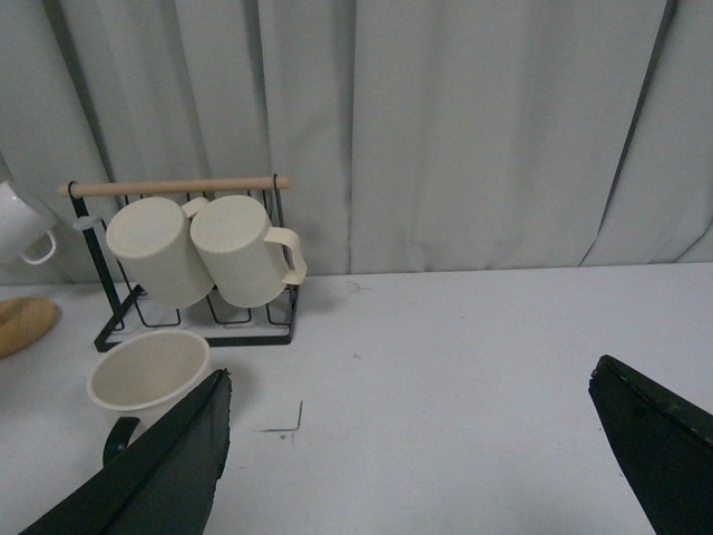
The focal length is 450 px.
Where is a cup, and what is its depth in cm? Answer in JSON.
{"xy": [236, 240], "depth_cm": 41.2}
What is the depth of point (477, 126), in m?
0.510
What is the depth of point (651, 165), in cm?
53.7
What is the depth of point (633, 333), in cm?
51.9
